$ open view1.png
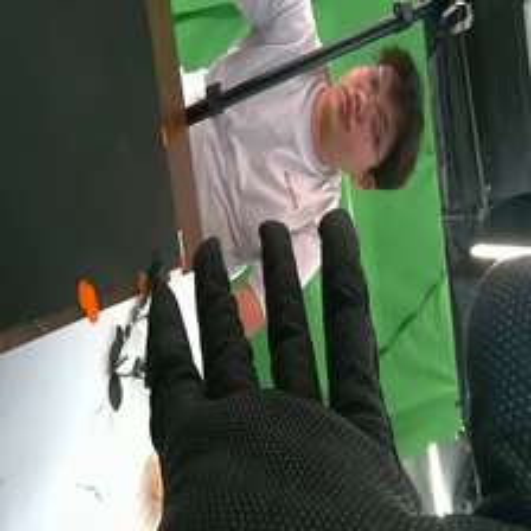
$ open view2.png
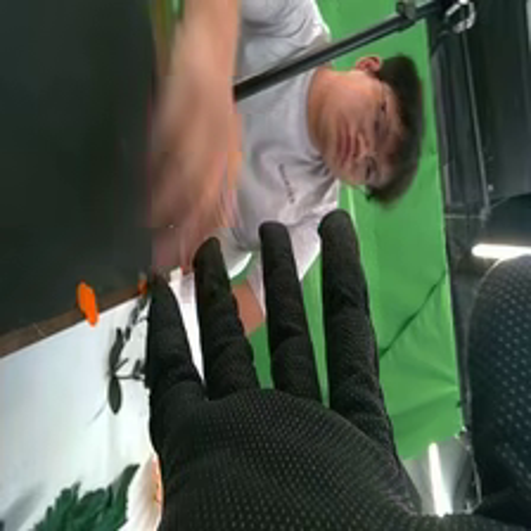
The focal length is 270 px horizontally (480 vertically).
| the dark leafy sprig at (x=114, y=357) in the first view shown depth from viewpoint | 9 inches |
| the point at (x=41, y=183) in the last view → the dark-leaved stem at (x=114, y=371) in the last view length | 4 inches |
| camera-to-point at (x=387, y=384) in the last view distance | 55 inches |
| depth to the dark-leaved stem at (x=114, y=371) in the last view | 9 inches |
